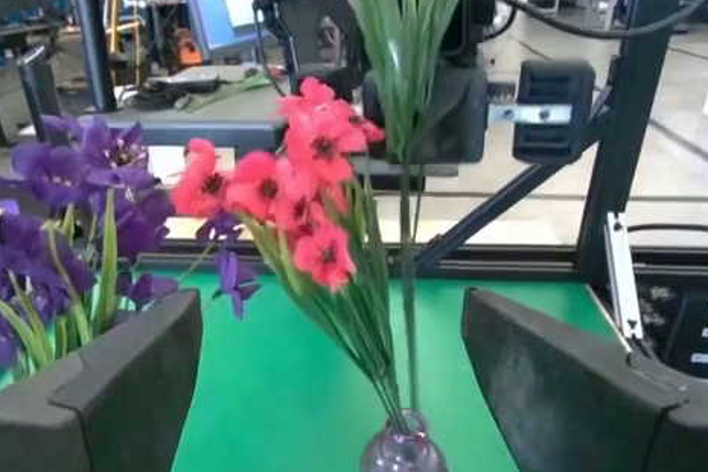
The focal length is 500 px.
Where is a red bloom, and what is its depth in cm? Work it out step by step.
Position in the image: (323, 258)
Edge pixels: (312, 275), (343, 232)
Apparent span = sqrt((343 - 312)^2 + (275 - 232)^2) = 53 px
Physical span ≈ 2.5 cm
Depth = focal length * physical span / apparent span = 500 * 2.5 / 53 = 23.6 cm
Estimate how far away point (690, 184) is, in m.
2.718
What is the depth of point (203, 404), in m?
0.508
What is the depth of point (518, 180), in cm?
60.9
